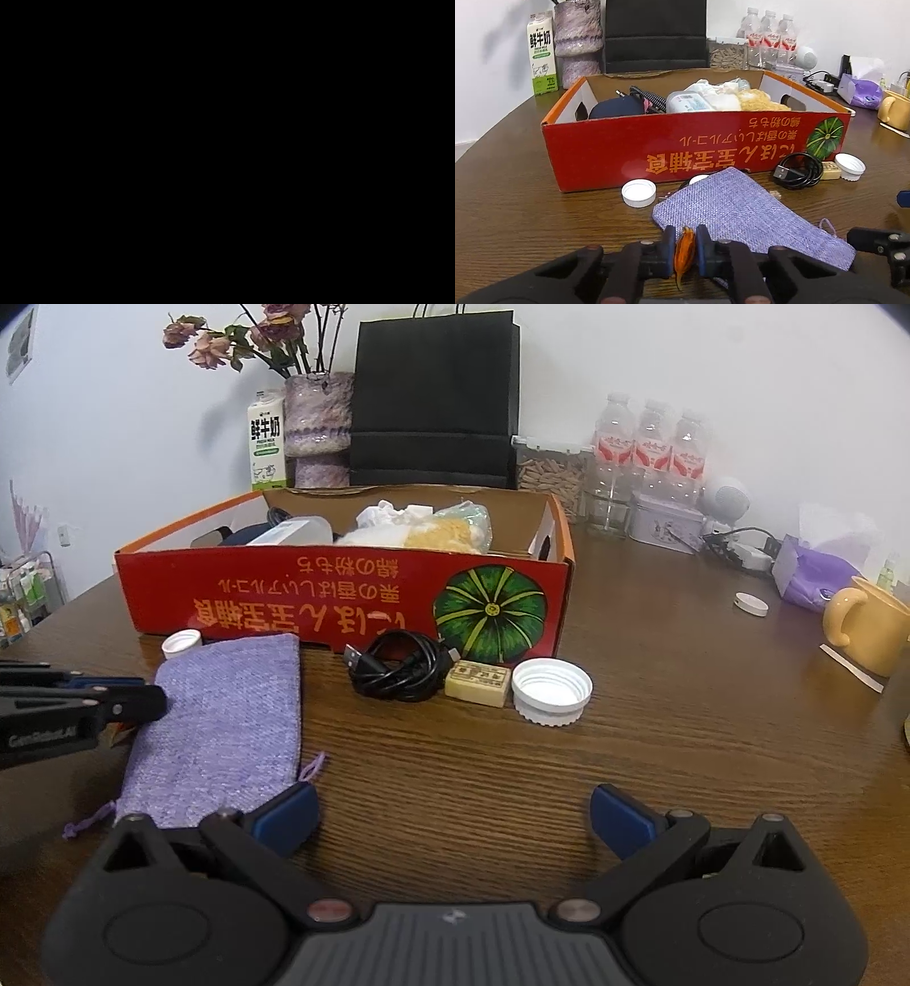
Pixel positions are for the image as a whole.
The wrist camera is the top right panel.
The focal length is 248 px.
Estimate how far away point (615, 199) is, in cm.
21.7
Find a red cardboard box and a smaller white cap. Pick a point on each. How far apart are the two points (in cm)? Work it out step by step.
Red cardboard box: at (688, 143), depth: about 21.7 cm
Smaller white cap: at (638, 192), depth: about 21.1 cm
Gap in the image plane: about 6.1 cm
Depth gap = 21.7 - 21.1 = 0.6 cm
Straight-line distance = sqrt(gap in the image plane^2 + depth gap^2) = sqrt(6.1^2 + 0.6^2) = 6.1 cm
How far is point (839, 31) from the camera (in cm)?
67.7
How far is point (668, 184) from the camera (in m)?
0.237
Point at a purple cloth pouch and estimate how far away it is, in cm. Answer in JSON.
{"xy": [741, 209], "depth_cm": 19.7}
